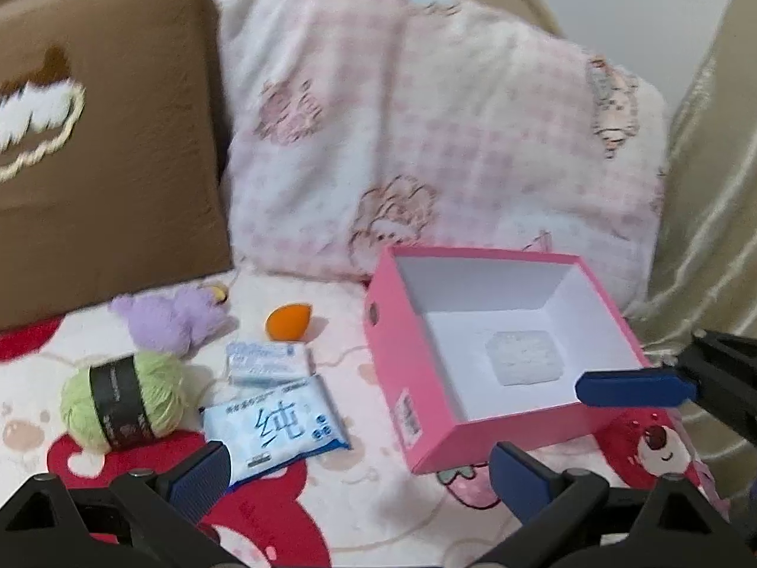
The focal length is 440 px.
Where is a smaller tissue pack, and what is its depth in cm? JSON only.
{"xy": [266, 363], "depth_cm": 43.9}
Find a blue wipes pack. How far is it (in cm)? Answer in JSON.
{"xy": [276, 431], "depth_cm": 39.9}
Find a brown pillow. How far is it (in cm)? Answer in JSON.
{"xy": [42, 174], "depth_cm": 33.7}
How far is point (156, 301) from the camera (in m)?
0.42
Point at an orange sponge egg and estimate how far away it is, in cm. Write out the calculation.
Pixel: (285, 321)
Edges: (265, 322), (310, 322)
Span in the image = 310 − 265 = 45 px
Physical span ≈ 4.7 cm
Distance = focal length × physical span ÷ span in the image = 440 × 4.7 ÷ 45 = 46.0 cm
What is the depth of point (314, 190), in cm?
47.6
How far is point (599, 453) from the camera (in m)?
0.48
